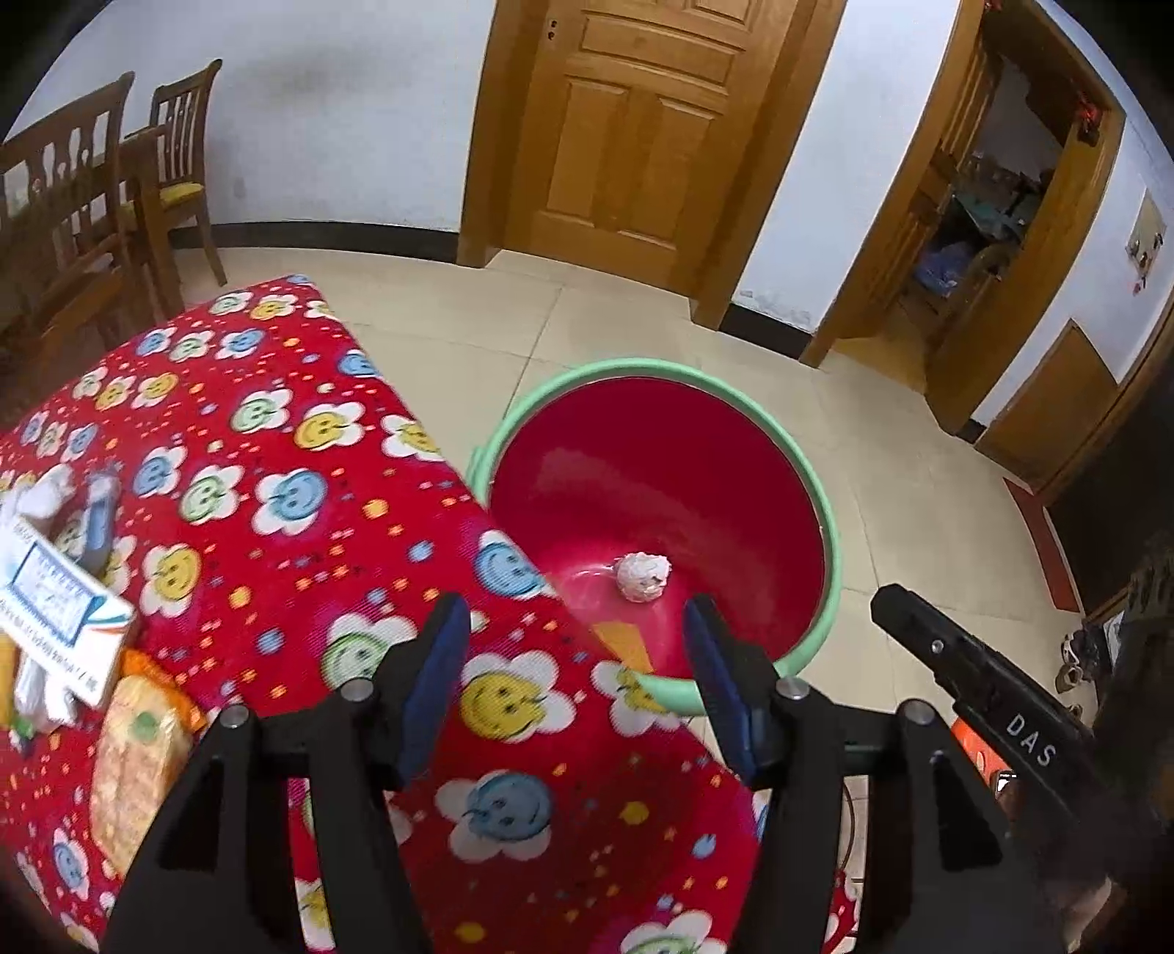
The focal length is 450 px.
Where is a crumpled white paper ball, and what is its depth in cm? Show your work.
Position in the image: (644, 577)
Edges: (613, 572), (667, 582)
Span in the image = sqrt((667 - 613)^2 + (582 - 572)^2) = 55 px
Real span ≈ 5.8 cm
Distance = focal length * real span / span in the image = 450 * 5.8 / 55 = 47.5 cm
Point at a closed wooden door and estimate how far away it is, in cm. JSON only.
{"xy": [646, 124], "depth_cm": 115.6}
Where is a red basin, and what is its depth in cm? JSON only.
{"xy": [734, 410], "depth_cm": 33.0}
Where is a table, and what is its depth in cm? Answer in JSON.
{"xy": [243, 470], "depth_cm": 17.8}
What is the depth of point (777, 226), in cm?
118.3
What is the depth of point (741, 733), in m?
0.068
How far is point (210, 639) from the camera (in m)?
0.127
